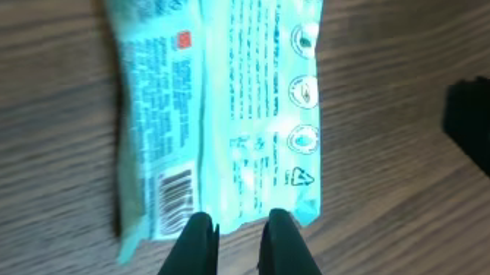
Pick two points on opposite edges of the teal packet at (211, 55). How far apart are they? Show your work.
Real size ≈ 6.3 cm
Edges: (122, 66), (315, 44)
Apparent size = √((315 − 122)² + (66 − 44)²) = 194 px
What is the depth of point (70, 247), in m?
0.174
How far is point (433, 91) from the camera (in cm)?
21.6
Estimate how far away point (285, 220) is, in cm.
8.6
